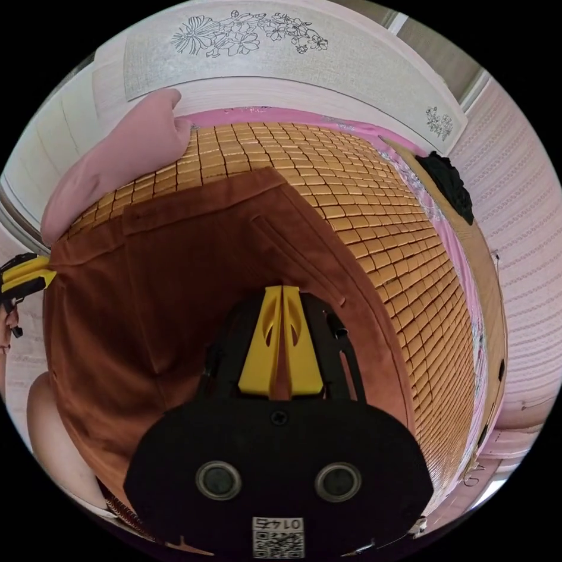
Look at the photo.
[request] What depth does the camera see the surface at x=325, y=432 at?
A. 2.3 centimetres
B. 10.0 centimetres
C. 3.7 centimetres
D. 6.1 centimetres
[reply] C.
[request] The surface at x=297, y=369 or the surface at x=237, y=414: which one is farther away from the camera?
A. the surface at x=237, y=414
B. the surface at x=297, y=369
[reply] B.
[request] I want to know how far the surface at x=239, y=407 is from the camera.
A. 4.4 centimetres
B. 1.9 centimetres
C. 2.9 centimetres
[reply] A.
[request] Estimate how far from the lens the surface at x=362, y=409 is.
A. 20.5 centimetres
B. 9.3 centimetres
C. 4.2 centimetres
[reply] C.
